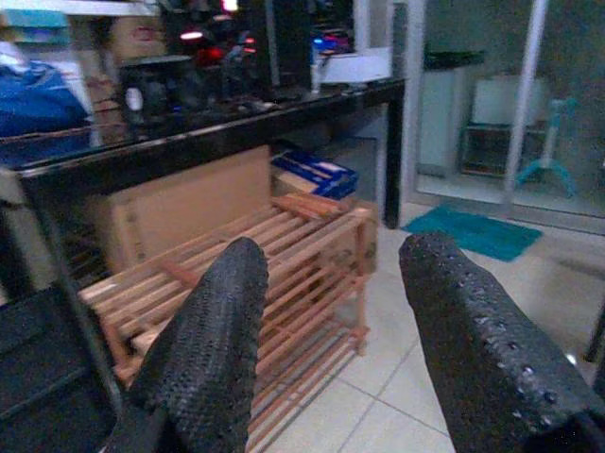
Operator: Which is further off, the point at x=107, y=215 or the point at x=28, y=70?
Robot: the point at x=28, y=70
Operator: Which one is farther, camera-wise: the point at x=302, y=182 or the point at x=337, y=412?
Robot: the point at x=302, y=182
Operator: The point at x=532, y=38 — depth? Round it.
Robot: approx. 60 in
